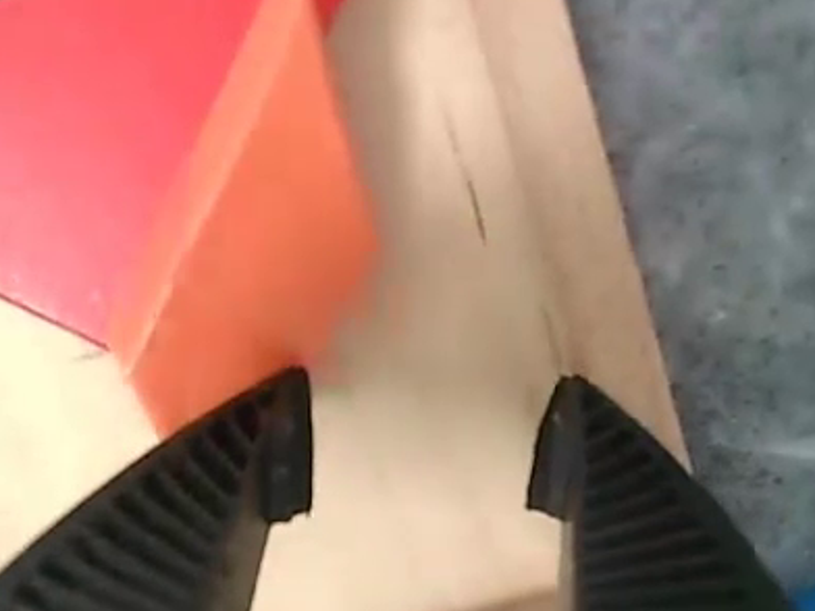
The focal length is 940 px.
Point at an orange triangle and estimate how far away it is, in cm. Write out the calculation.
Location: (252, 271)
Edges: (178, 179), (368, 272)
Apparent size = sqrt((368 - 178)^2 + (272 - 179)^2) = 212 px
Physical size: about 2.8 cm
Distance from the camera = focal length * physical size / apparent size = 940 * 2.8 / 212 = 12.4 cm
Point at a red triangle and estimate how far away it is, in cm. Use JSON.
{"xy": [7, 136], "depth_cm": 12.0}
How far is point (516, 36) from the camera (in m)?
0.11
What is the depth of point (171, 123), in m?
0.12
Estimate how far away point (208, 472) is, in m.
0.10
